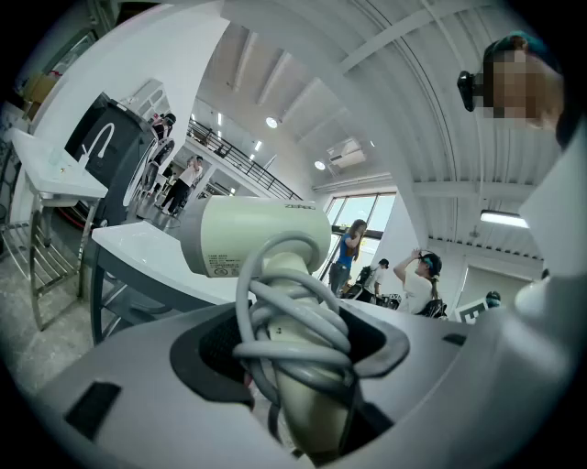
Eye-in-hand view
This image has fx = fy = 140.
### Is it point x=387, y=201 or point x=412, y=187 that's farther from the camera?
Point x=387, y=201

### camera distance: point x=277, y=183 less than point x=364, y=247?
No

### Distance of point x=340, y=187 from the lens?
20.2 ft

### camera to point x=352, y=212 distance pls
18.0 ft

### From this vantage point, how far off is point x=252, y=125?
18.3 ft

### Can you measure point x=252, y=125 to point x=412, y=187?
23.3 ft

